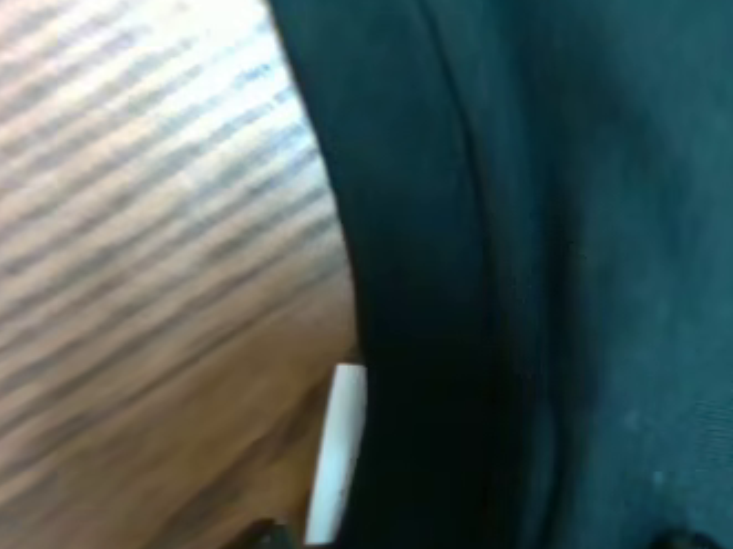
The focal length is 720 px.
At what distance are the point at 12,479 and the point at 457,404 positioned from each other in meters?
0.065

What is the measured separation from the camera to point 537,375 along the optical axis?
10.5 cm

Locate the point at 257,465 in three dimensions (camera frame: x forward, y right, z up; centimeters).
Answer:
(10.9, -1.5, -2.8)

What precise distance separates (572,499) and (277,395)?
46mm

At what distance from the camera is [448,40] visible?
107mm

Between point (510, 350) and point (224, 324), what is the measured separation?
4.2cm

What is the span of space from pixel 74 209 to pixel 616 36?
83 millimetres

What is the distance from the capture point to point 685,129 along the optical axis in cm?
10.5

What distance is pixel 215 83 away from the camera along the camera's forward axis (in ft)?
0.363

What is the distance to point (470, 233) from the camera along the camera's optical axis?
0.107 meters

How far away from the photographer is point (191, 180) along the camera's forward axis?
11.1 cm

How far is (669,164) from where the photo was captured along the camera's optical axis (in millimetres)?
104

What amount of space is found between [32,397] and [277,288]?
3.8 cm

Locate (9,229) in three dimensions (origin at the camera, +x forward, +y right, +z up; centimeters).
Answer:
(11.1, -5.0, 0.6)

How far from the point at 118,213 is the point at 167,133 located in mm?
13

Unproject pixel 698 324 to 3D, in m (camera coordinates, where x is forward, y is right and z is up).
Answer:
(0.104, 0.051, -0.008)

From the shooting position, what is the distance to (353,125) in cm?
10.9

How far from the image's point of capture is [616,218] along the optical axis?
10.4 cm
